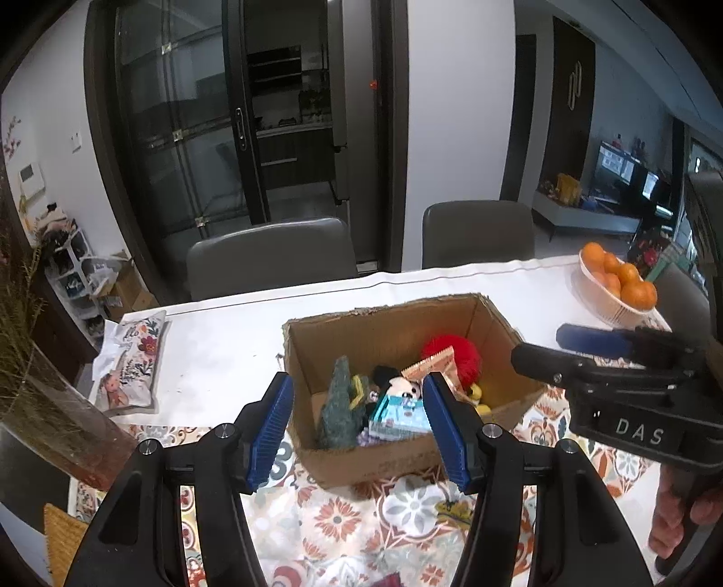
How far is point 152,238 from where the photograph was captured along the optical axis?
1277 mm

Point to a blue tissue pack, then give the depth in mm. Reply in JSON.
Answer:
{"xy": [400, 413], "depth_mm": 260}

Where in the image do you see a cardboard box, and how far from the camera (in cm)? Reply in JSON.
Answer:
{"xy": [384, 332], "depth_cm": 31.8}

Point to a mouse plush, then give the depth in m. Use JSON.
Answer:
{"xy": [398, 384], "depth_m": 0.320}

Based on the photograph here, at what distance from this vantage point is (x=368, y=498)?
0.897ft

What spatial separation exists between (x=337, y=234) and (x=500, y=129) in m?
1.217

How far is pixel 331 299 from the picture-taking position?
53.1 centimetres

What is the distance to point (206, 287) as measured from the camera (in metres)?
0.540

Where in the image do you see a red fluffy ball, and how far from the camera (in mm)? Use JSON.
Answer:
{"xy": [457, 355], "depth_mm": 315}

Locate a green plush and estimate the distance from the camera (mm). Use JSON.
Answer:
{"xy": [341, 407], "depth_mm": 278}

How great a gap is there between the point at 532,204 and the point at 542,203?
0.196 metres

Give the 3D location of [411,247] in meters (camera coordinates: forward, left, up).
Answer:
(1.521, -0.298, 0.335)

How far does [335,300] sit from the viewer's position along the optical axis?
0.531m

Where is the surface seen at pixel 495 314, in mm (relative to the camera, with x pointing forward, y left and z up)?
(286, -155, -8)

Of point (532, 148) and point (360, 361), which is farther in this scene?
point (532, 148)

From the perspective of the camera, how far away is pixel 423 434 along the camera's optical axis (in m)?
0.189

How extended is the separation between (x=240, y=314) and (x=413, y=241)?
1.185 meters

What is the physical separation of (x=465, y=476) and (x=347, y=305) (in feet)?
1.518

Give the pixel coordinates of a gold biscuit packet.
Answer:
[434, 366]

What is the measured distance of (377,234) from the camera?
1705 mm

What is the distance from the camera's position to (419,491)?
0.276 meters

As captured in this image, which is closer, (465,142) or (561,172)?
(465,142)

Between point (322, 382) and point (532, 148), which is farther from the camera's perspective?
point (532, 148)
